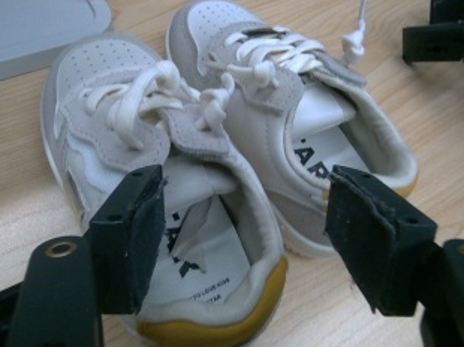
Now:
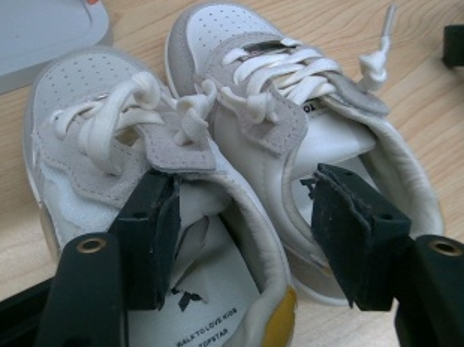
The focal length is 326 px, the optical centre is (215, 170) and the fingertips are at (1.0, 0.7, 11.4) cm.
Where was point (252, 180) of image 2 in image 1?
[256, 143]
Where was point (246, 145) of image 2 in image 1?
[250, 110]
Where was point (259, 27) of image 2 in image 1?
[252, 19]
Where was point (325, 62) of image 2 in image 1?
[312, 42]
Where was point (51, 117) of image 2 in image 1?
[79, 94]
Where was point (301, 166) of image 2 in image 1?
[298, 130]
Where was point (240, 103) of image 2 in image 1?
[245, 73]
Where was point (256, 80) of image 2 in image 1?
[257, 54]
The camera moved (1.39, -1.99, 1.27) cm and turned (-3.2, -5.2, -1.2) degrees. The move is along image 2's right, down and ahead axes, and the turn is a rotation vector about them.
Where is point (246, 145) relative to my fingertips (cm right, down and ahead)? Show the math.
Match in image 1: (250, 110)
Lens distortion: small
Without the rotation = (250, 110) rotated by (3.2, 5.2, 1.2) degrees = (282, 91)
Shift in y = 91 - 145 = -54 px
Pixels from centre = 91 - 170 = -79 px
Depth = (focal length · move down - pixels from centre · move ahead) / shift = (326 · (-1.99) - (-79) · 1.27) / (-54) = (-648.74 - (-100.33)) / (-54) = -548.41 / (-54) = 10.2 cm
Right of the camera = (x - centre x) · depth / focal length = (246 - 215) · 10.2 / 326 = 1.0 cm
Down from the camera = (y - centre y) · depth / focal length = (145 - 170) · 10.2 / 326 = -0.8 cm
From the fingertips = (right, down, depth) - fingertips = (1.0, -0.8, 10.2) - (1.0, 0.7, 11.4) = (0.0, -1.5, -1.2) cm
If I closed now, would that point be between the fingertips? no
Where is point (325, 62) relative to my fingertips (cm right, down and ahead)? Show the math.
Match in image 1: (312, 42)
Lens distortion: small
Without the rotation = (312, 42) rotated by (3.2, 5.2, 1.2) degrees = (351, 18)
Shift in y = 18 - 62 = -44 px
Pixels from centre = 18 - 170 = -152 px
Depth = (focal length · move down - pixels from centre · move ahead) / shift = (326 · (-1.99) - (-152) · 1.27) / (-44) = (-648.74 - (-193.04)) / (-44) = -455.7 / (-44) = 10.4 cm
Right of the camera = (x - centre x) · depth / focal length = (325 - 215) · 10.4 / 326 = 3.5 cm
Down from the camera = (y - centre y) · depth / focal length = (62 - 170) · 10.4 / 326 = -3.4 cm
From the fingertips = (right, down, depth) - fingertips = (3.5, -3.4, 10.4) - (1.0, 0.7, 11.4) = (2.5, -4.1, -1.0) cm
If I closed now, would that point be between the fingertips? no
